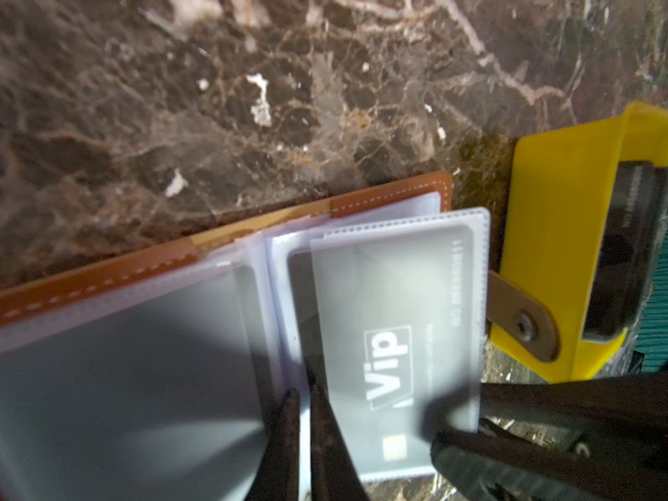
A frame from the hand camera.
In camera coordinates, the tan leather card holder at column 53, row 294 has a depth of 2.0 inches.
Measured point to point, the tan leather card holder at column 53, row 294 and the yellow tray at column 552, row 242 are 7.3 inches apart.
Checking point column 199, row 470 against the yellow tray at column 552, row 242, the one with less depth is point column 199, row 470.
Comparing point column 18, row 280 and point column 489, row 54, the smaller distance from the camera belongs to point column 18, row 280.
From the viewpoint of this photo, point column 593, row 72 is 7.8 inches away.
The estimated distance from point column 199, row 470 to point column 18, row 280 is 2.6 inches.
Measured from the camera, point column 157, row 161 is 2.5 inches away.
